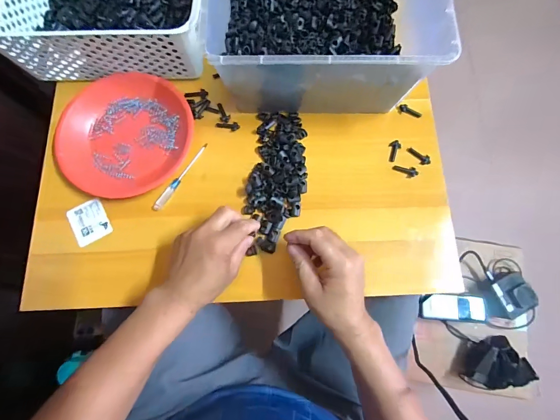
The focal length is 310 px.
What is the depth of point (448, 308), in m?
0.627
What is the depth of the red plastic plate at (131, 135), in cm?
47.3
